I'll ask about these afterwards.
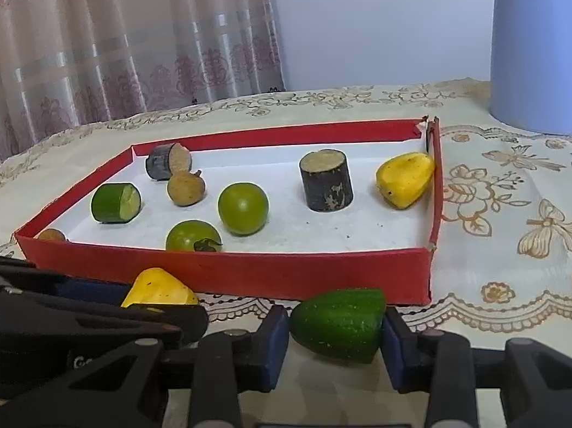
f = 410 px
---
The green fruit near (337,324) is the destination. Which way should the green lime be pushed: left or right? right
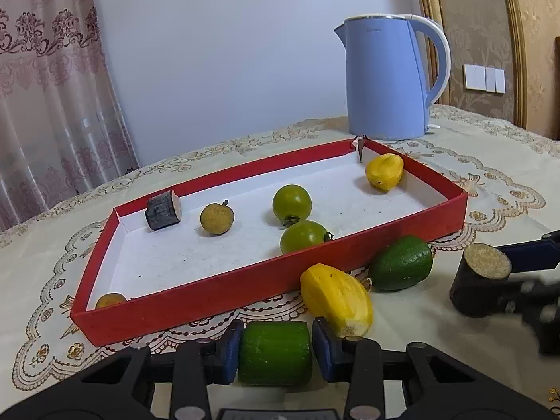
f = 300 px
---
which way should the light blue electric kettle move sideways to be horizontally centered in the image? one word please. left
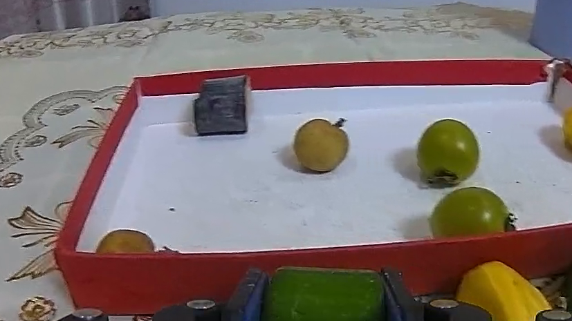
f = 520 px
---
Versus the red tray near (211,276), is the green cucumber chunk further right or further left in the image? right
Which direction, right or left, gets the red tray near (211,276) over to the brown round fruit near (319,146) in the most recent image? right
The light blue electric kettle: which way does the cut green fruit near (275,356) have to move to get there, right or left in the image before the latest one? right
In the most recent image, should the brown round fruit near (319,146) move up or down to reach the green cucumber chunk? down
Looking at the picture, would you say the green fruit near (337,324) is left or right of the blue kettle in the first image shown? left
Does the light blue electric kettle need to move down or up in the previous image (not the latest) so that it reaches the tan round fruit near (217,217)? down
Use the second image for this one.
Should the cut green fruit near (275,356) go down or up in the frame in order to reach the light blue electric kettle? up
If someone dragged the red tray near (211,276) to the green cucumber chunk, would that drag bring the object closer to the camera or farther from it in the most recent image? closer
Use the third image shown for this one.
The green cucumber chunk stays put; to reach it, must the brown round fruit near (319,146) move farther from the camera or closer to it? closer
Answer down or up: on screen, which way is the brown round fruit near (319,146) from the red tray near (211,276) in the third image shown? up
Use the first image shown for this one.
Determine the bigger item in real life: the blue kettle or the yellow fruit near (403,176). the blue kettle
